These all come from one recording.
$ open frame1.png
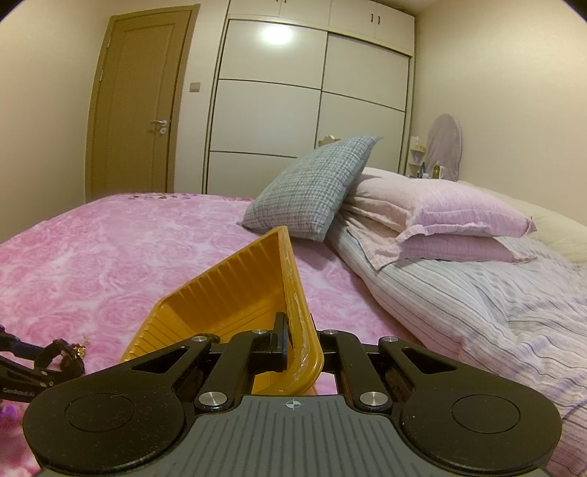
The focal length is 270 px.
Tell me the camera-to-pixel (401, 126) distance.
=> 2.26 m
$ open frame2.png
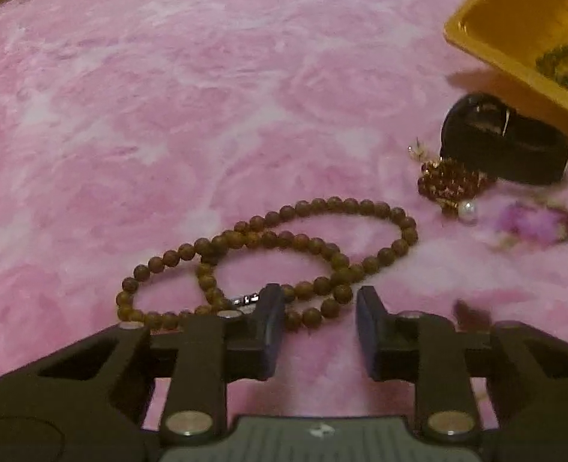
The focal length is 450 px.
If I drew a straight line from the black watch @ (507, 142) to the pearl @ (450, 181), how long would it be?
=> 0.04 m
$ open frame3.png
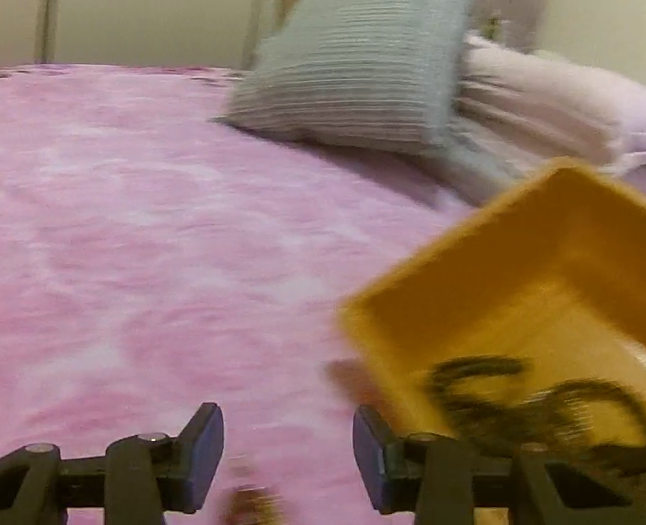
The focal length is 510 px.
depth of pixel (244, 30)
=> 2.09 m
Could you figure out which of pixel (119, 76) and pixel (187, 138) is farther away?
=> pixel (119, 76)
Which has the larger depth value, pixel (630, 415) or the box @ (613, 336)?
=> the box @ (613, 336)
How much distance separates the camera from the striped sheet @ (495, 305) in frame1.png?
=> 0.31 m
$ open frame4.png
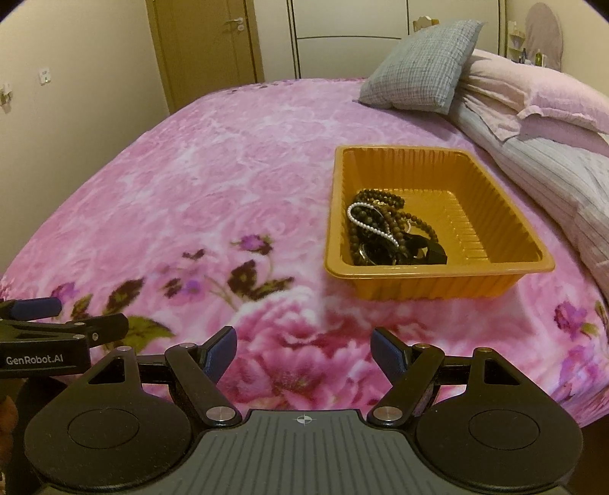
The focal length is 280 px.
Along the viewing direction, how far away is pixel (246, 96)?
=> 1.03 m
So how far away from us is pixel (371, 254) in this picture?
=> 0.27 m
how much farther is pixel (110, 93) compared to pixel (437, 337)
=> 1.16 m
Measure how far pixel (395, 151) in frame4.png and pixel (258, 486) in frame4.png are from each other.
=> 0.42 m
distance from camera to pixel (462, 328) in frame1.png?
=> 0.27 m
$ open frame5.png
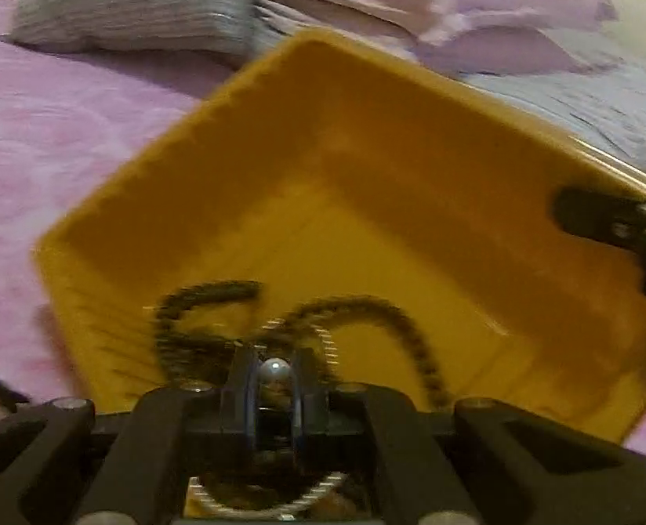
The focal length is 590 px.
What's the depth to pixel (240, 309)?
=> 0.30 m
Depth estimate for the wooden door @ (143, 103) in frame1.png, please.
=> 1.80 m
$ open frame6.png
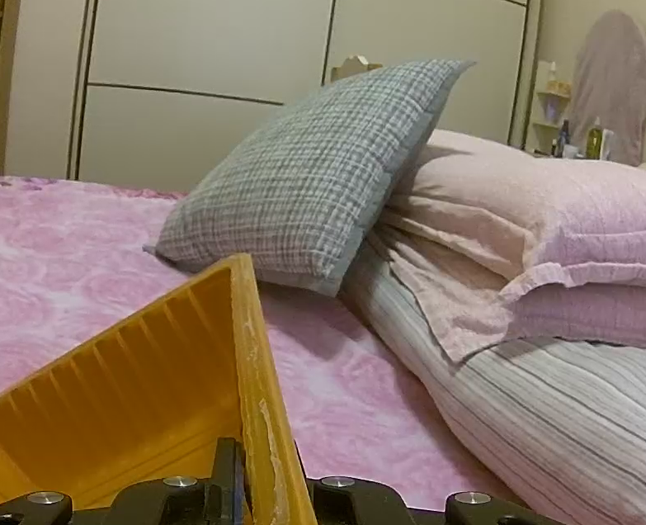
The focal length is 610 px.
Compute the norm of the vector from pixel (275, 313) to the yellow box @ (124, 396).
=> 0.41 m
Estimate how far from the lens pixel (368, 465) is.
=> 0.44 m
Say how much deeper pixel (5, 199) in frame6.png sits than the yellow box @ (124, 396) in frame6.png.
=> 0.78 m
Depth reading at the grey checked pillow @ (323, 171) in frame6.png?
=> 0.71 m
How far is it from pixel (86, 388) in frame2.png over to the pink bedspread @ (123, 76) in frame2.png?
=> 0.40 m
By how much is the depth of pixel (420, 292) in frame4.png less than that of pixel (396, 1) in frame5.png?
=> 0.34 m
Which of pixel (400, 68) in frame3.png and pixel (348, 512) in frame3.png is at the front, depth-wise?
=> pixel (348, 512) in frame3.png
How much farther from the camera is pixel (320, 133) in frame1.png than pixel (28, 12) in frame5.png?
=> 1.51 m
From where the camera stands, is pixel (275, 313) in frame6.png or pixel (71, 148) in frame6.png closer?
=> pixel (275, 313) in frame6.png
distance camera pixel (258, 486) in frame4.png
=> 0.04 m
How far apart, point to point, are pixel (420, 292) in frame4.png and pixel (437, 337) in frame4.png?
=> 0.04 m
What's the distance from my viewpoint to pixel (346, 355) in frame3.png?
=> 0.34 m
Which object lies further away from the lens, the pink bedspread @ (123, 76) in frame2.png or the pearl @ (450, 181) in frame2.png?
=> the pink bedspread
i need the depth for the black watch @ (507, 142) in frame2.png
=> 0.19 m
